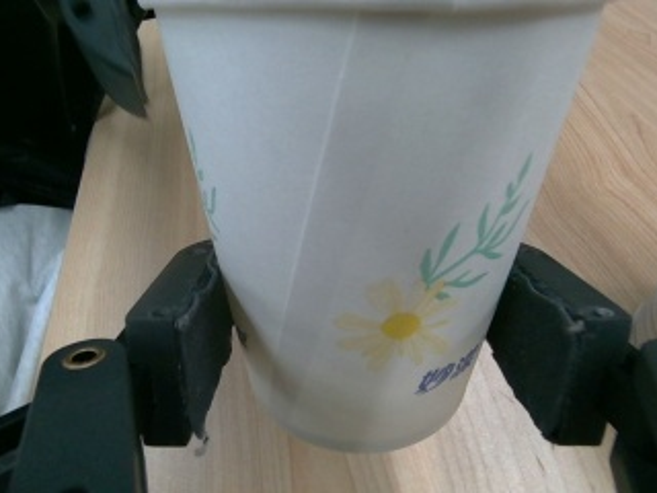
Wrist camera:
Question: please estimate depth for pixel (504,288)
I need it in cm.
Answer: It's about 8.8 centimeters away.

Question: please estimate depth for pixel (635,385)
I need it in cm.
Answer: It's about 6.5 centimeters away.

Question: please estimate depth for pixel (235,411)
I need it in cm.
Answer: It's about 19.0 centimeters away.

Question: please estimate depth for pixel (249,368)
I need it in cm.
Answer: It's about 9.7 centimeters away.

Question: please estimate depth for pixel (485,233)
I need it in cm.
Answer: It's about 6.6 centimeters away.

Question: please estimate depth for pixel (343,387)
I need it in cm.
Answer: It's about 8.1 centimeters away.

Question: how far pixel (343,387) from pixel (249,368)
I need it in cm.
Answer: Estimated: 2.6 centimeters.

